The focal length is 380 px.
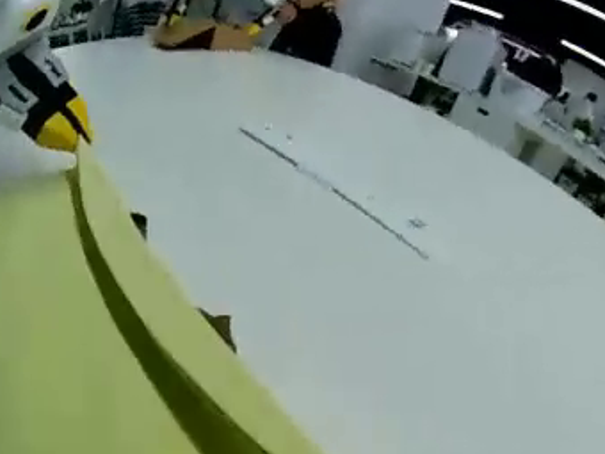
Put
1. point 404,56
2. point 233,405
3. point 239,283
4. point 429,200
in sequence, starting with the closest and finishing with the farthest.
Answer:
1. point 233,405
2. point 239,283
3. point 429,200
4. point 404,56

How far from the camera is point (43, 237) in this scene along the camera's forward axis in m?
0.218

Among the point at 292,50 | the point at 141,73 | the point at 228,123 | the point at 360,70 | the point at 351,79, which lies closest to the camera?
the point at 228,123

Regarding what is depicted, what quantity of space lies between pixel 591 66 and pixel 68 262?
6.551 m

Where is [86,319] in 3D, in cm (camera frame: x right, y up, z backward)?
(-11.3, -3.9, -16.8)

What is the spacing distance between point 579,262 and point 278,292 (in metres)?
0.390

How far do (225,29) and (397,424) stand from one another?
4.081 ft

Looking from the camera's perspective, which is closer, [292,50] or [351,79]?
[351,79]

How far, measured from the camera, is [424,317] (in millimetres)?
229

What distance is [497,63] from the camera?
2.006 metres

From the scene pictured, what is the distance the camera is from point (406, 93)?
2.836m

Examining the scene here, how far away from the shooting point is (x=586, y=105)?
412.0 cm

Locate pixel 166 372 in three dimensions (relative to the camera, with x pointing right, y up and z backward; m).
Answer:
(-0.061, -0.059, -0.148)

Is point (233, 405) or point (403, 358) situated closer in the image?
point (233, 405)

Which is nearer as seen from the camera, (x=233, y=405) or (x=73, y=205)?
(x=233, y=405)

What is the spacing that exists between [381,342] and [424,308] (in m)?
0.051

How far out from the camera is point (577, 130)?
3881 millimetres

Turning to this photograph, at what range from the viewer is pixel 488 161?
645 mm

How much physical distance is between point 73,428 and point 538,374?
0.882 feet

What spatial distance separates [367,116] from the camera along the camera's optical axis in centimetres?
66.2

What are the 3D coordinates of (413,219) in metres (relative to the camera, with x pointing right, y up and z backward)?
(0.103, 0.009, -0.344)

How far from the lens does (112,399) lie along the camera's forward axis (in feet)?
0.428

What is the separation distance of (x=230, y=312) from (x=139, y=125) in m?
0.338
